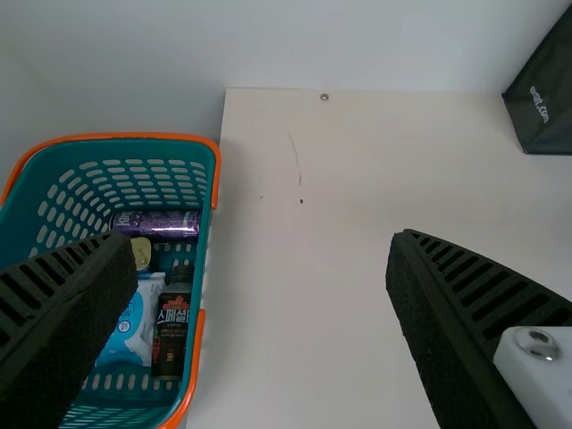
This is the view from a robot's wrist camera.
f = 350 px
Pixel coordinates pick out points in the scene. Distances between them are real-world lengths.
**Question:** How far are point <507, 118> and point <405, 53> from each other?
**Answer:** 8.3 in

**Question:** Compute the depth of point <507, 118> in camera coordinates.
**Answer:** 23.0 in

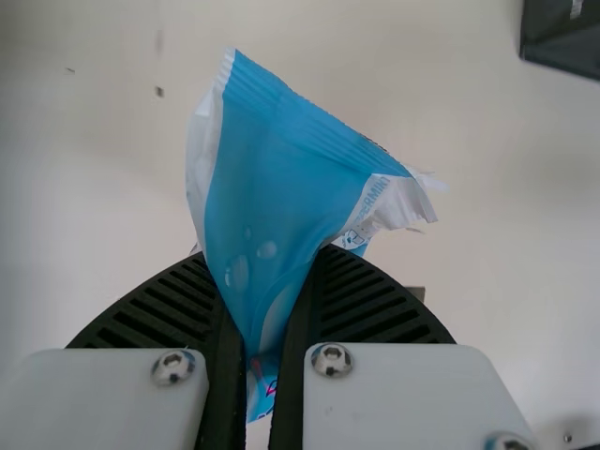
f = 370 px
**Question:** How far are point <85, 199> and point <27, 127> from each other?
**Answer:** 2.3 in

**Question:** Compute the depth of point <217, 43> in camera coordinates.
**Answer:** 11.1 in

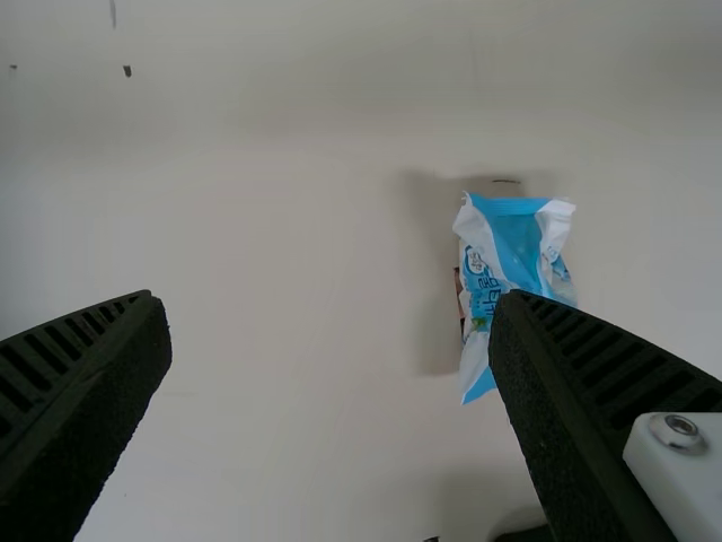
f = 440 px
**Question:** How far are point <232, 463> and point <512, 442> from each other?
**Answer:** 7.8 in

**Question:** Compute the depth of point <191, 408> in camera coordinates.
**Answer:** 10.6 in

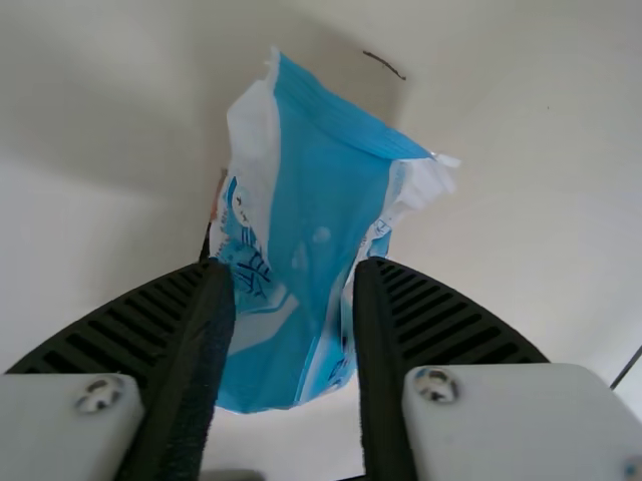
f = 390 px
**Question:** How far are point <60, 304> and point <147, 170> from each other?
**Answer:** 2.5 in

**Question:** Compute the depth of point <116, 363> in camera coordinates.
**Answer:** 3.1 in

